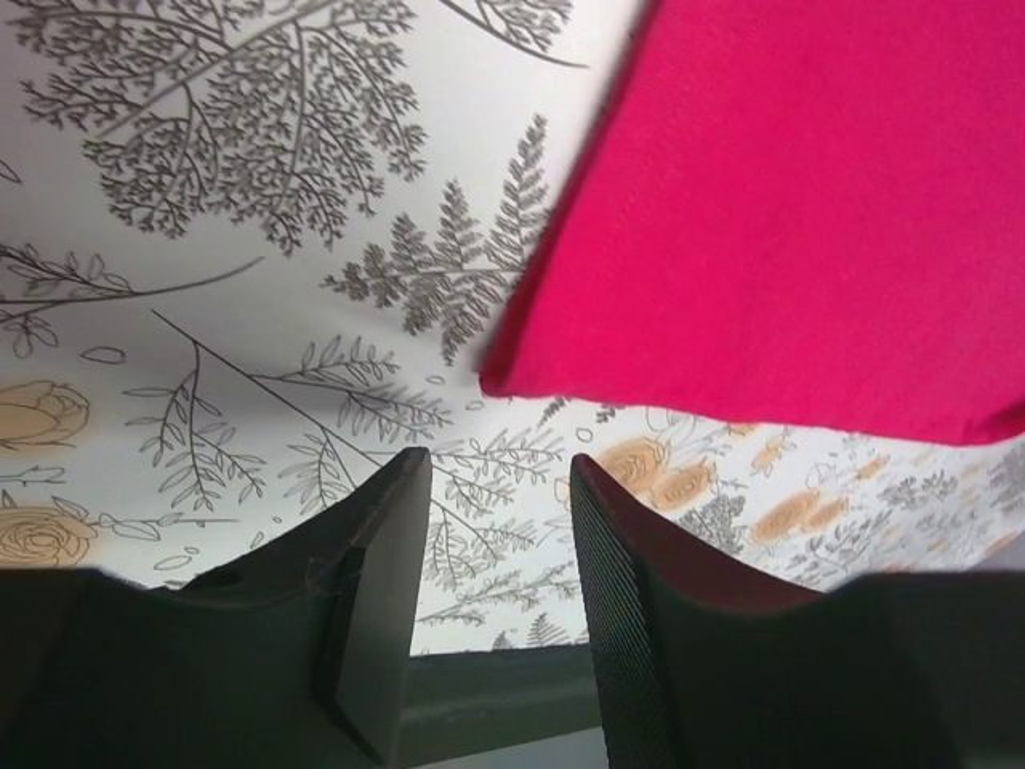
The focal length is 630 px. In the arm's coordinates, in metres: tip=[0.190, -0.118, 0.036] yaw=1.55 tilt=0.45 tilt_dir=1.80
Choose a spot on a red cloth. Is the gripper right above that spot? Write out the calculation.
Red cloth: at (788, 244)
Spot straight below the gripper: (455, 398)
Error right in the picture ≈ 0.100 m
Error up in the picture ≈ 0.025 m
Picture right, in the arm's axes = (cos(yaw), sin(yaw)) = (cos(1.55), sin(1.55)) = (0.021, 1.000)
Picture up, in the arm's axes = (-sin(yaw), cos(yaw)) = (-1.000, 0.021)
Move = error right * picture right + error up * picture up = 0.100 * (0.021, 1.000) + 0.025 * (-1.000, 0.021) = (-0.023, 0.101) m
New position = tip + move = (0.190, -0.118) + (-0.023, 0.101) = (0.167, -0.017) m
Distance to move = sqrt((-0.023)^2 + 0.101^2) = 0.104 m
Lined up (within 0.02 m)? 0.104 >= 0.02, so no
